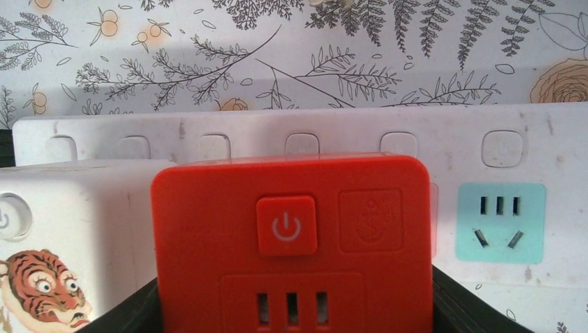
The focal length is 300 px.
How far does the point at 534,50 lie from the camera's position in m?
0.143

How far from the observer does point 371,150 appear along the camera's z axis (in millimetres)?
130

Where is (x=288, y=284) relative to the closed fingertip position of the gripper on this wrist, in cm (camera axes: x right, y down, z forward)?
(-0.3, -0.9, -3.0)

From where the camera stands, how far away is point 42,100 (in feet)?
0.610

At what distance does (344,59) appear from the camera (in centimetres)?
15.6

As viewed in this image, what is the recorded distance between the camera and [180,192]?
64mm

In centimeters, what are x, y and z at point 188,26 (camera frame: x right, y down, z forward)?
(-6.0, -8.1, 16.7)

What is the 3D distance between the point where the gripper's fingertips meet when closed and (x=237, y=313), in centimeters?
3.3

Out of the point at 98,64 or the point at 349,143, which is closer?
the point at 349,143

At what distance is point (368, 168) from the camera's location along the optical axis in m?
0.063

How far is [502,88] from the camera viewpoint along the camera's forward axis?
147mm

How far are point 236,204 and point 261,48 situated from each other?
0.123 meters

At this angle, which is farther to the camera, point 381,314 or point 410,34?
point 410,34

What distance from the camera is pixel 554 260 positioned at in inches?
4.80

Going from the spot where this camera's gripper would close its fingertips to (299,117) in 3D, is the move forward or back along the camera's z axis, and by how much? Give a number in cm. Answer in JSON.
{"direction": "forward", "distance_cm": 3.8}

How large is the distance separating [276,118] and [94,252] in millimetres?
84

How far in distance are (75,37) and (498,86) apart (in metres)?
0.239

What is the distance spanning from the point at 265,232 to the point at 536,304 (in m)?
0.172

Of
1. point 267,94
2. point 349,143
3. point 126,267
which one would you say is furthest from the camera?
point 267,94

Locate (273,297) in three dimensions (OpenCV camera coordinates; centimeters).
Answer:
(-0.5, 2.8, 6.6)

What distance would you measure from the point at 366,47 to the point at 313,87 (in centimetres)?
3.4

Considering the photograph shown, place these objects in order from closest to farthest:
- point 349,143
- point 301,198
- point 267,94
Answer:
1. point 301,198
2. point 349,143
3. point 267,94

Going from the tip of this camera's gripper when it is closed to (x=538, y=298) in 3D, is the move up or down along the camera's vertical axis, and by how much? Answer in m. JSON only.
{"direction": "down", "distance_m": 0.034}

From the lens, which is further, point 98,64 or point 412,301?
point 98,64

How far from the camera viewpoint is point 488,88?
0.148 metres

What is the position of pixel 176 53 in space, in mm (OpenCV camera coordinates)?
(-68, -66, 170)

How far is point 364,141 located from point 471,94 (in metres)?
0.067
